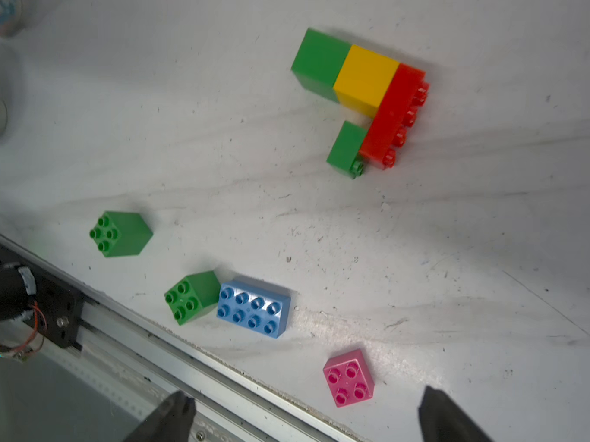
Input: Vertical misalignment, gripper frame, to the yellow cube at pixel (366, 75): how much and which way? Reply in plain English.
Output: About 4 inches up.
